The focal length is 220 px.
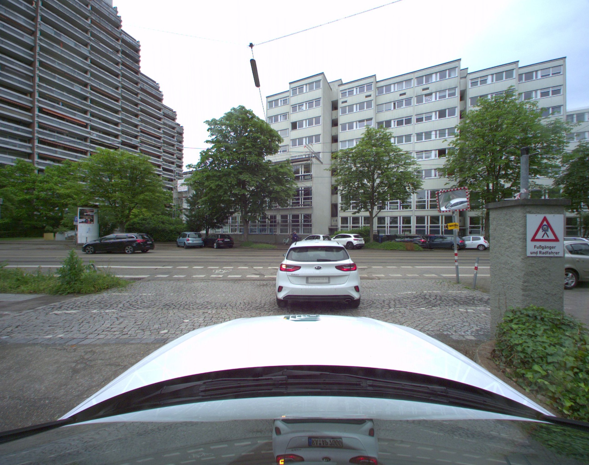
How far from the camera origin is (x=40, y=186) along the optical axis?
3237cm

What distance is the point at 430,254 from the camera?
1688 centimetres

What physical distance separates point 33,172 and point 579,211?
75345mm

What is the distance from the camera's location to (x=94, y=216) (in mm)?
22672

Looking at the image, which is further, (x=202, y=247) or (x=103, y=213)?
(x=103, y=213)

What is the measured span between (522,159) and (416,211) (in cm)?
3287

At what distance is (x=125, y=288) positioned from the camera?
6622 mm

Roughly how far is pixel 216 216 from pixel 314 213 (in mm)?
12691

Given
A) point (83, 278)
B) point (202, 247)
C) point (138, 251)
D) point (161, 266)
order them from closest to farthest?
point (83, 278)
point (161, 266)
point (138, 251)
point (202, 247)

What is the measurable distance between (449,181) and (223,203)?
30.3 metres

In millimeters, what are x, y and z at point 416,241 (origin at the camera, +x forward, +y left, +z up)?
(21907, -11721, -1004)

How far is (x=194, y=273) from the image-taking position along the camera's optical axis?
29.3 ft

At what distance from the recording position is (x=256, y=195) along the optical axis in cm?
2311

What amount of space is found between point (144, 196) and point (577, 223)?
55.1 m

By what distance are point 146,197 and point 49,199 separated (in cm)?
2696

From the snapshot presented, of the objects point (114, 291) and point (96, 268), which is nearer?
point (114, 291)

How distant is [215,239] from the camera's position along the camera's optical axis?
21.0 meters

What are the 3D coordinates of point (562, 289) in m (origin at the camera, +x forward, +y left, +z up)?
(6.48, -7.77, -1.68)

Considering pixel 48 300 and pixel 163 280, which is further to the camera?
pixel 163 280

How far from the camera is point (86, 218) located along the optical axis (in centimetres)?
2215

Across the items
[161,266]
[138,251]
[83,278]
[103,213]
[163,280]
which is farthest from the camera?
[103,213]

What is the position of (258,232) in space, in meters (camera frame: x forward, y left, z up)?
(33.95, 6.13, -0.13)

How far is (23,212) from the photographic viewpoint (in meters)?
32.3
